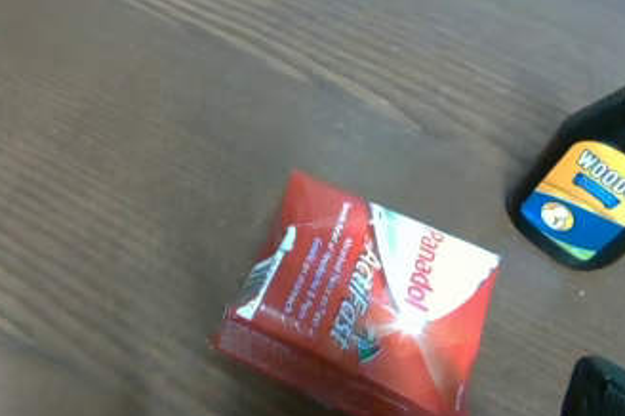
how far forward must the claw go to be level with the red box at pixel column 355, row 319
(1) 2 centimetres
(2) 9 centimetres
(3) 5 centimetres
(4) 1 centimetre
-> 2
Which side would I find the dark bottle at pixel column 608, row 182 on relative to my fingers, left or right?
(1) right
(2) left
-> 1
Should the end effector go left or right so it's aligned with the red box?
(1) left
(2) right
-> 2
Approach-axis distance from fingertips to the dark bottle, please.
(1) 7 centimetres
(2) 14 centimetres
-> 2
